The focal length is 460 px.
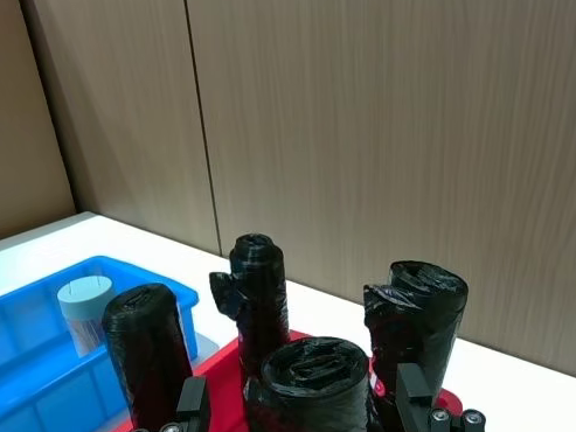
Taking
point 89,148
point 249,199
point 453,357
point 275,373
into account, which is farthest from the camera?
point 89,148

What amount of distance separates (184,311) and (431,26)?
330 mm

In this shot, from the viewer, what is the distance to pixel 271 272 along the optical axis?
0.313 m

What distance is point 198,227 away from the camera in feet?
2.248

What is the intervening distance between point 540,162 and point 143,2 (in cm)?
51.1

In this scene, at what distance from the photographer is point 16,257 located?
72.0 cm

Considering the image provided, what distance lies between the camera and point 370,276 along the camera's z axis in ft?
1.676

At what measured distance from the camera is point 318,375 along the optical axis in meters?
0.191

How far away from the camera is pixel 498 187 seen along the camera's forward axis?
39.2cm

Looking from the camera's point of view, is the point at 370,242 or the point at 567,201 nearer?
the point at 567,201

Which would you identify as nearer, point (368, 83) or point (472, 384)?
point (472, 384)

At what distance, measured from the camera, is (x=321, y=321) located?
512mm

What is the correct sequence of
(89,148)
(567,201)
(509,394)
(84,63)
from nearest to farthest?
(567,201), (509,394), (84,63), (89,148)

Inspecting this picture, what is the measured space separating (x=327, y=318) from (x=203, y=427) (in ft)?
1.257

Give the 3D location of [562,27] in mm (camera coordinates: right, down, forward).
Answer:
(195, -134, 329)

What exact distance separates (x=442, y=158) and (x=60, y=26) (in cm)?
64.7

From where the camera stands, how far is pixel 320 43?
46.0 centimetres

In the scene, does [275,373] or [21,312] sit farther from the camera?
[21,312]

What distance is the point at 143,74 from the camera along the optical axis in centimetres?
65.2

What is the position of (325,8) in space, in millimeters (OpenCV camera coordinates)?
(36, -196, 445)

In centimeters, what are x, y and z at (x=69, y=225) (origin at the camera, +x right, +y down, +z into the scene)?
(-39.4, 1.8, 83.1)

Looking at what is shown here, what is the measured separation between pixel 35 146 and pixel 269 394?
0.804m

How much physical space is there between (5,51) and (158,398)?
749 millimetres
